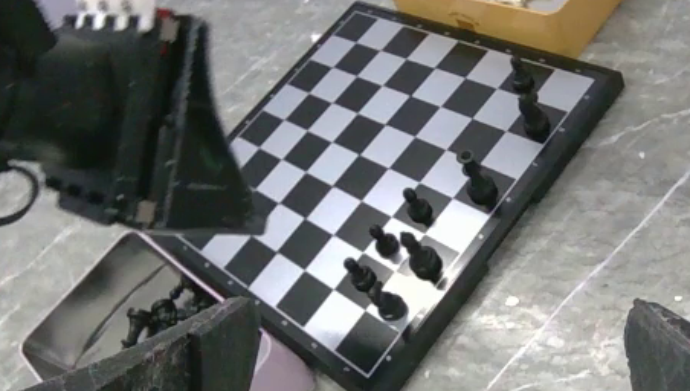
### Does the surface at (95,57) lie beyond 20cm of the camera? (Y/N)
Y.

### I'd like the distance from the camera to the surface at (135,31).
Its depth is about 30.3cm.

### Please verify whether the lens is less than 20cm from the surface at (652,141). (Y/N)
N.

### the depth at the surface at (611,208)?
Around 39.9cm.

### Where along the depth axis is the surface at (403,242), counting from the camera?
Looks like 40.8cm.

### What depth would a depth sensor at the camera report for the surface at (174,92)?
The surface at (174,92) sits about 31.9cm away.

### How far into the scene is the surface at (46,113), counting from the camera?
28.7cm from the camera.

